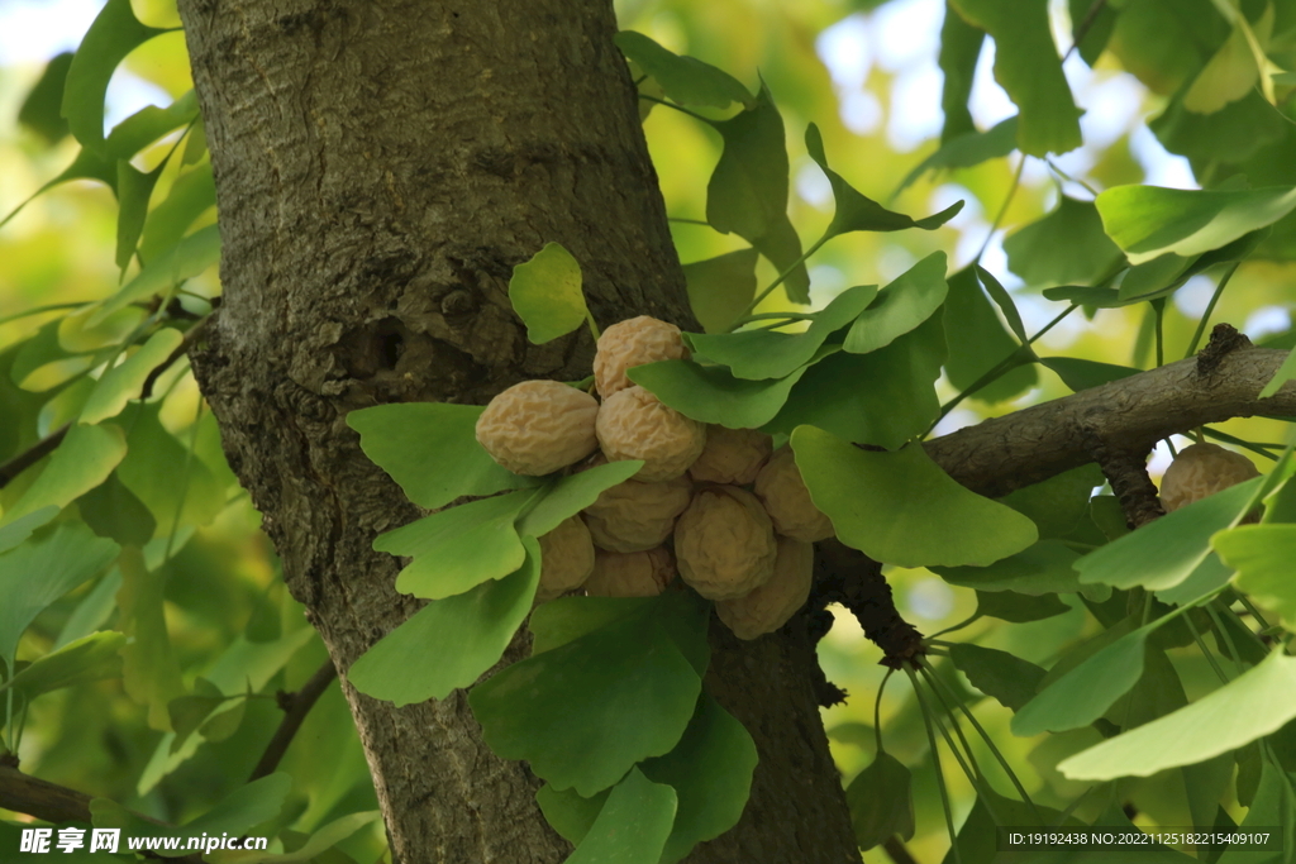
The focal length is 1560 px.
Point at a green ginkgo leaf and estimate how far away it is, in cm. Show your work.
Location: (904, 504)
Edge pixels: (797, 463), (1020, 550)
Span in pixels = sqrt((1020 - 797)^2 + (550 - 463)^2) = 239 px
Real span ≈ 4.9 cm
Depth = focal length * real span / span in pixels = 1560 * 4.9 / 239 = 32.0 cm
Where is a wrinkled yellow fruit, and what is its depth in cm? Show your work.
Location: (539, 426)
Edge pixels: (477, 435), (596, 420)
Span in pixels = sqrt((596 - 477)^2 + (435 - 420)^2) = 120 px
Real span ≈ 2.5 cm
Depth = focal length * real span / span in pixels = 1560 * 2.5 / 120 = 32.5 cm
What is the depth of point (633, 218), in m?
0.41
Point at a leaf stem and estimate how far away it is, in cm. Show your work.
Location: (992, 750)
Edge pixels: (934, 676), (1044, 822)
Span in pixels = sqrt((1044 - 934)^2 + (822 - 676)^2) = 183 px
Real span ≈ 4.7 cm
Depth = focal length * real span / span in pixels = 1560 * 4.7 / 183 = 40.1 cm
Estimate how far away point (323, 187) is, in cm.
38.8
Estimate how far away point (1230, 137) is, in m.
0.49
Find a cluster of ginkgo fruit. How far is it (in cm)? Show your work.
Location: (668, 497)
Edge pixels: (514, 386), (806, 593)
Span in pixels = sqrt((806 - 514)^2 + (593 - 386)^2) = 358 px
Real span ≈ 7.6 cm
Depth = focal length * real span / span in pixels = 1560 * 7.6 / 358 = 33.1 cm
